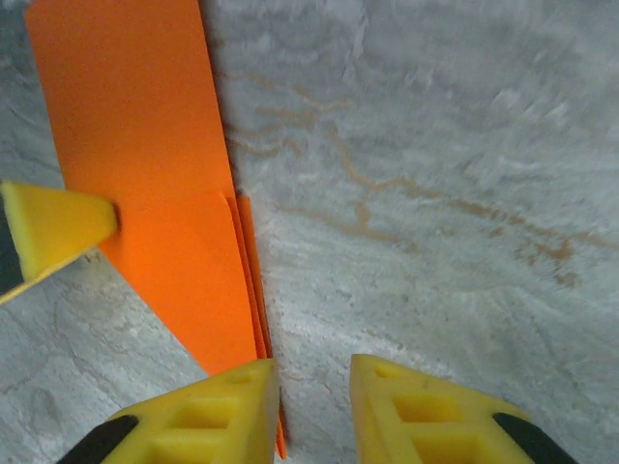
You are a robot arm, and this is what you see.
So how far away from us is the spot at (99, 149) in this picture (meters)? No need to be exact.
The camera is 0.16 m from the spot at (99, 149).
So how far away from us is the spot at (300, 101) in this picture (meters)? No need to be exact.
The camera is 0.12 m from the spot at (300, 101).
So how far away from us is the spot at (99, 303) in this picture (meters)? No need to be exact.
The camera is 0.18 m from the spot at (99, 303).
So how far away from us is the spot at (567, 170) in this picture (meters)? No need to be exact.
The camera is 0.09 m from the spot at (567, 170).
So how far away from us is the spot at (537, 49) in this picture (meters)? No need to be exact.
The camera is 0.09 m from the spot at (537, 49).
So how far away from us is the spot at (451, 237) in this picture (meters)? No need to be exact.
The camera is 0.10 m from the spot at (451, 237).
